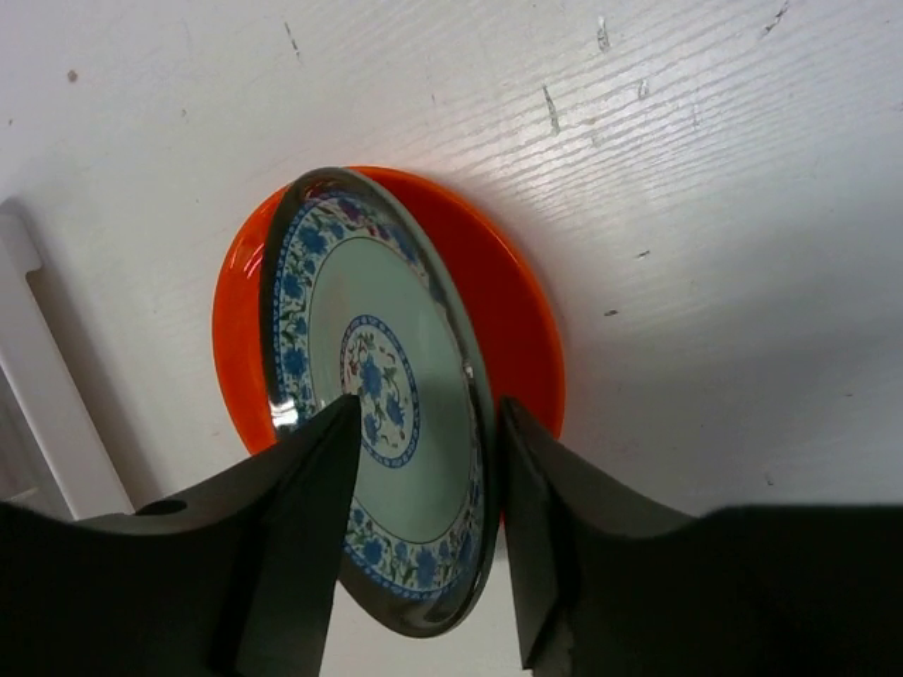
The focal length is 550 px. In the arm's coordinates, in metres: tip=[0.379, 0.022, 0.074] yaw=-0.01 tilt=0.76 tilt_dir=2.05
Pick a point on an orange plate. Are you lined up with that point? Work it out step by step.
Orange plate: at (502, 296)
Spot straight below the gripper: (436, 403)
Error right in the image ≈ 0.004 m
Error up in the image ≈ 0.025 m
Image right, in the arm's axes = (cos(yaw), sin(yaw)) = (cos(-0.01), sin(-0.01)) = (1.000, -0.010)
Image up, in the arm's axes = (-sin(yaw), cos(yaw)) = (0.010, 1.000)
Move = error right × image right + error up × image up = 0.004 × (1.000, -0.010) + 0.025 × (0.010, 1.000) = (0.004, 0.025) m
New position = tip + move = (0.379, 0.022) + (0.004, 0.025) = (0.383, 0.047) m
Length of the move = √(0.004² + 0.025²) = 0.025 m
Lined up (within 0.02 m)? 0.025 ≥ 0.02, so no
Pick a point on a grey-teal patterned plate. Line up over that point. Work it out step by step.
Grey-teal patterned plate: at (361, 309)
Spot straight below the gripper: (436, 403)
Error right in the image ≈ -0.030 m
Error up in the image ≈ 0.023 m
Image right, in the arm's axes = (cos(yaw), sin(yaw)) = (cos(-0.01), sin(-0.01)) = (1.000, -0.010)
Image up, in the arm's axes = (-sin(yaw), cos(yaw)) = (0.010, 1.000)
Move = error right × image right + error up × image up = -0.030 × (1.000, -0.010) + 0.023 × (0.010, 1.000) = (-0.030, 0.023) m
New position = tip + move = (0.379, 0.022) + (-0.030, 0.023) = (0.349, 0.045) m
Length of the move = √((-0.030)² + 0.023²) = 0.038 m
Lined up to begin with (within 0.02 m)? 0.038 ≥ 0.02, so no
